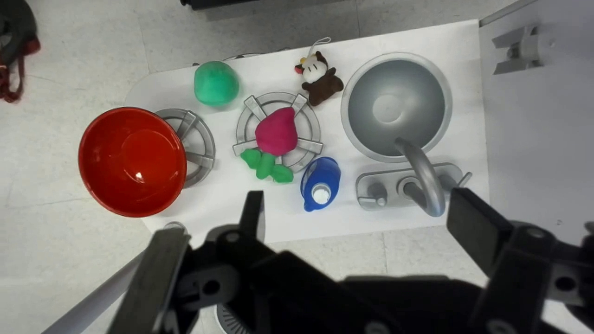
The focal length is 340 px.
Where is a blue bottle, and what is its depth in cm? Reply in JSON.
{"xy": [320, 180], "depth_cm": 44.8}
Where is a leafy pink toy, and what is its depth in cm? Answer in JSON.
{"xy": [275, 129], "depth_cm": 47.2}
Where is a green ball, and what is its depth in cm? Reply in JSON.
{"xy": [215, 77], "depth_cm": 47.9}
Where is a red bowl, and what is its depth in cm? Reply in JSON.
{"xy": [132, 166], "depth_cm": 53.5}
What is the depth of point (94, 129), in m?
0.48
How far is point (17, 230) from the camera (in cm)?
109.3
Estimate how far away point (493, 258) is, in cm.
12.7
